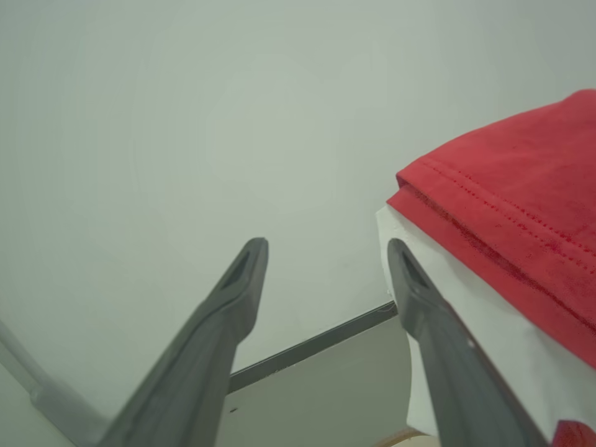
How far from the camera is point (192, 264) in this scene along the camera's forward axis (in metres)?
0.574

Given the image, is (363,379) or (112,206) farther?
(363,379)

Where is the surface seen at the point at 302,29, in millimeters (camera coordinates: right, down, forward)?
(9, -320, 499)

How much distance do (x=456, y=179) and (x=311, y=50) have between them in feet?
1.551

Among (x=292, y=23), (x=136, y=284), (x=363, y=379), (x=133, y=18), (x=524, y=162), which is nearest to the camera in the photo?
(x=524, y=162)

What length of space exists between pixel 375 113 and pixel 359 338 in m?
0.526

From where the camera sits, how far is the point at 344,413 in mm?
570

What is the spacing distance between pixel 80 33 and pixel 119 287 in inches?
15.54

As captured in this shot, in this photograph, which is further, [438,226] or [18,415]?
[18,415]

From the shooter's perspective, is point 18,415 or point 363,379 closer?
point 18,415

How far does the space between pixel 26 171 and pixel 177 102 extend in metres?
0.243

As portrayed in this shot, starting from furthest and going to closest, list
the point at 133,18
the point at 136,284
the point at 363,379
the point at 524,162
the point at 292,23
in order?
the point at 363,379 > the point at 136,284 > the point at 292,23 > the point at 133,18 > the point at 524,162

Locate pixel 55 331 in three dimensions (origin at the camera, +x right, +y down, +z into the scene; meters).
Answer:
(-0.429, 0.192, 0.540)

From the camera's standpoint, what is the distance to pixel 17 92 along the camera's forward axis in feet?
1.403

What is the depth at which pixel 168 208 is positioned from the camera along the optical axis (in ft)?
1.748

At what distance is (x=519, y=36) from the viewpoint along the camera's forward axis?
600mm

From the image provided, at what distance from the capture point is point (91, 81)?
449mm

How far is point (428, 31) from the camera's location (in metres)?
0.550

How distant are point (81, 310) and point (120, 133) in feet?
1.049

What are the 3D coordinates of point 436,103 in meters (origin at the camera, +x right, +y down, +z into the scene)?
(0.291, -0.252, 0.606)

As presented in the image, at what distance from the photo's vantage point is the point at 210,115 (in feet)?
1.658

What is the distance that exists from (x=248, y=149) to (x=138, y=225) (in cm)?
22.7

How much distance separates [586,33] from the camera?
0.642 meters
